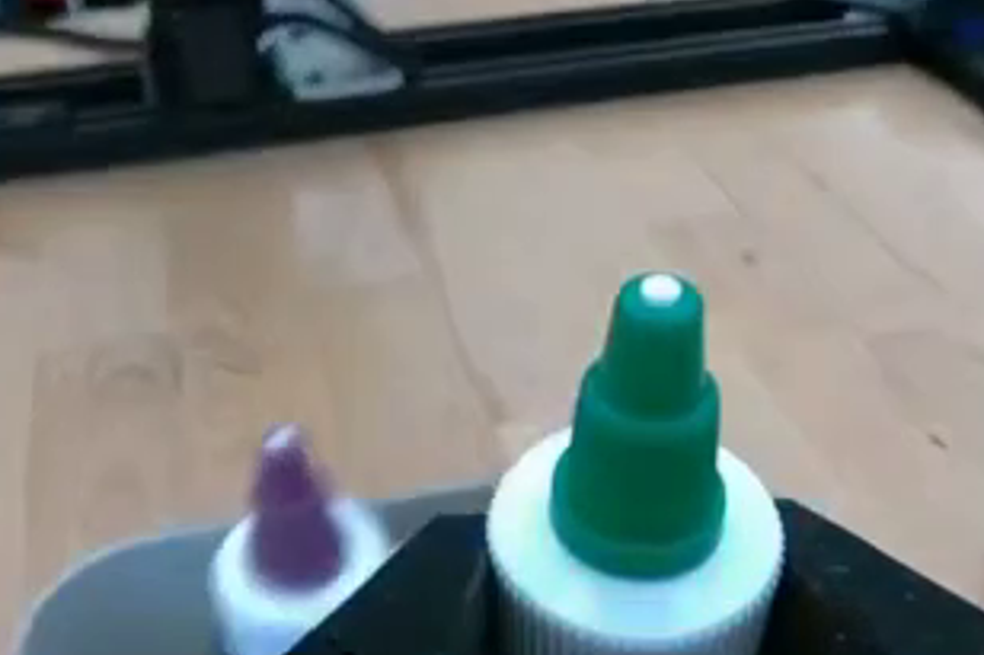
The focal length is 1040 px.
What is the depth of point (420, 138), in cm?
48.0
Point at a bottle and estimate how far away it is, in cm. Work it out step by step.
Pixel: (634, 519)
Opposite edges: (500, 601), (765, 610)
Apparent size = √((765 − 500)² + (610 − 601)²) = 265 px
Physical size ≈ 2.3 cm
Distance = focal length × physical size / apparent size = 1040 × 2.3 / 265 = 9.0 cm
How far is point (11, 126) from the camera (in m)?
0.44
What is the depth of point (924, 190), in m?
0.45
